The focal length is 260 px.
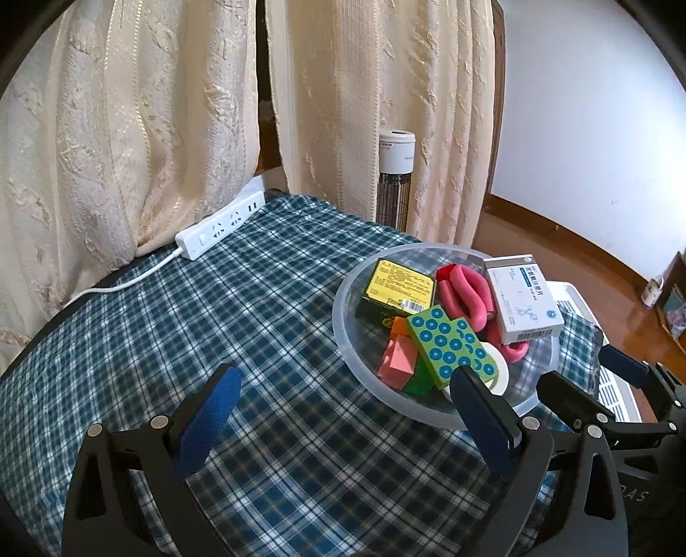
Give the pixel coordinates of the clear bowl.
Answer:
(343, 334)

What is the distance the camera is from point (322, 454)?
0.168m

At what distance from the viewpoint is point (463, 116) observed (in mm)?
856

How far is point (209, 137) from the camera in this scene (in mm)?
291

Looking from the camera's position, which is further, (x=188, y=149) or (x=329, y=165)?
(x=329, y=165)

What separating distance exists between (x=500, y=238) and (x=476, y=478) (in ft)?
6.894

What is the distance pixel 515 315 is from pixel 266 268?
11.67 inches

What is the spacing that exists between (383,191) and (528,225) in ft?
7.196

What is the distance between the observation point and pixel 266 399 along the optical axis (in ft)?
0.666

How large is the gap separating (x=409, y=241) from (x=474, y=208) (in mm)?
1154

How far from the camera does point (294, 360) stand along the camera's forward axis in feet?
0.764

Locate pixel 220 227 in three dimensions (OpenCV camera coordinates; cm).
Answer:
(-20.4, -10.4, 39.4)

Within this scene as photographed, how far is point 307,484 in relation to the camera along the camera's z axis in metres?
0.150

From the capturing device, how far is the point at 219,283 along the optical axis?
31.8 centimetres

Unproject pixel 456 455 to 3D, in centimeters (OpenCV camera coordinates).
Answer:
(8.5, 12.4, 15.8)

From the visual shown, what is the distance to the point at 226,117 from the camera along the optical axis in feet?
0.933

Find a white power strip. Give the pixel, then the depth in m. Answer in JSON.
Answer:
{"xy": [219, 229], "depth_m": 0.394}

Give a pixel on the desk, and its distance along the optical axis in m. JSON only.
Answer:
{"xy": [279, 450], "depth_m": 0.170}

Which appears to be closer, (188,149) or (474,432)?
(474,432)

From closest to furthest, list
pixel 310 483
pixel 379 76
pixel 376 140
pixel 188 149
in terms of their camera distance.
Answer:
pixel 310 483
pixel 188 149
pixel 379 76
pixel 376 140
